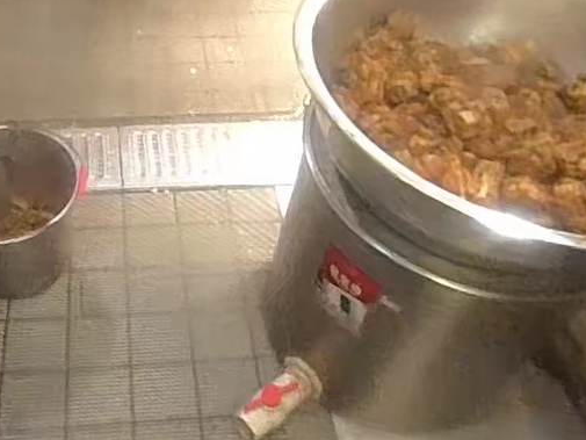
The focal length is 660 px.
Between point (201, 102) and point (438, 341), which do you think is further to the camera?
point (201, 102)

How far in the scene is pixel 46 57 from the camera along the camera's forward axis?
2229mm

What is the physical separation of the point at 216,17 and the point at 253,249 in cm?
122.4

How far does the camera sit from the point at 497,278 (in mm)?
1206

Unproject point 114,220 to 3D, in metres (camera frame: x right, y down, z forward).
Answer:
(-0.507, -0.001, 1.809)

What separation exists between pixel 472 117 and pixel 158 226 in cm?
96.1

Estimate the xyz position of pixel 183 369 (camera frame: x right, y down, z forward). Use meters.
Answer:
(-0.271, 0.358, 1.610)

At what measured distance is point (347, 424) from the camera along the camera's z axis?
5.088 ft

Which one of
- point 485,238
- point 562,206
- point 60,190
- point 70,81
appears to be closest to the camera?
point 562,206

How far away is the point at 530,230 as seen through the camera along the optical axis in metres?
0.97

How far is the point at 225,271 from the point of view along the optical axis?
179.5 cm

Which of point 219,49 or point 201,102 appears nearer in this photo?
point 201,102

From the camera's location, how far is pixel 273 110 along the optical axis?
229.7 cm

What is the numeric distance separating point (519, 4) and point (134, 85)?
4.194ft

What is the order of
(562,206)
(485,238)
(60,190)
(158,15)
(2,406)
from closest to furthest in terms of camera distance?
(562,206), (485,238), (2,406), (60,190), (158,15)

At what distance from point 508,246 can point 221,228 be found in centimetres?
88.6

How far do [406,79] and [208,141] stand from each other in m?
0.95

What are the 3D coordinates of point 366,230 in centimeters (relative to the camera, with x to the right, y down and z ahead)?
(12.1, 1.4, 123.1)

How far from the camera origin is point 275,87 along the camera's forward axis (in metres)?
2.40

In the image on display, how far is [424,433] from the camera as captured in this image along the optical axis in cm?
152.8

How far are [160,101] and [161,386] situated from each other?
39.53 inches

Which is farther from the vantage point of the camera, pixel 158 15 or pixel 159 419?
pixel 158 15

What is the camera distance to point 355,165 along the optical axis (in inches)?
48.13
